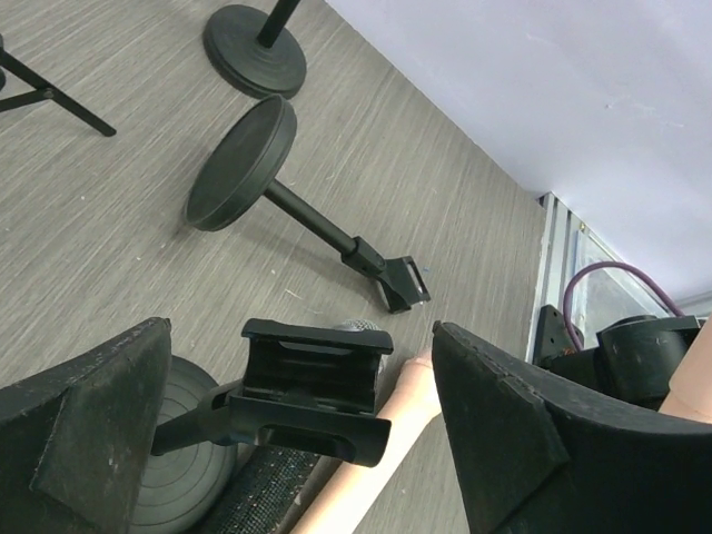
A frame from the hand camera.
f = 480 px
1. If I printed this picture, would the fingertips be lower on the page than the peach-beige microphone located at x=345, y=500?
no
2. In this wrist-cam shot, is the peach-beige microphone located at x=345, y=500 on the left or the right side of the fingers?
right
